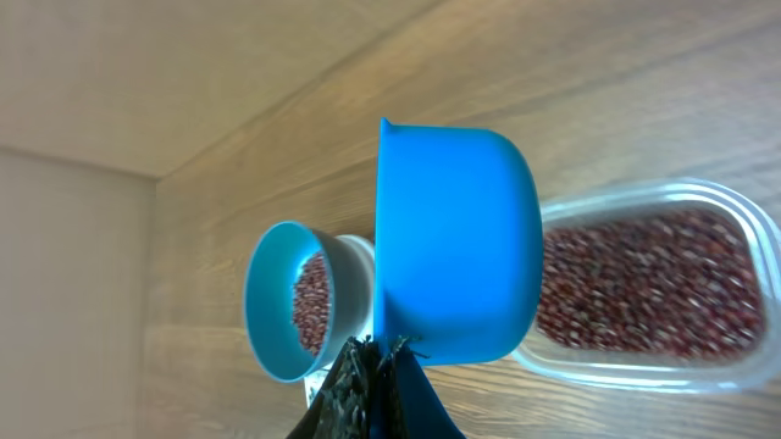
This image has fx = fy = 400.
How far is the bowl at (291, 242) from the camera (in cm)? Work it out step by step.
True size ≈ 16.1 cm
Edge pixels: (308, 227), (308, 373)
Size in the image = 373 − 227 = 146 px
Depth = focal length × true size / size in the image = 400 × 16.1 / 146 = 44.1 cm
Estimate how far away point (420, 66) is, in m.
0.466
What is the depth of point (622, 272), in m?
0.272
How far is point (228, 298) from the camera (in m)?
0.713
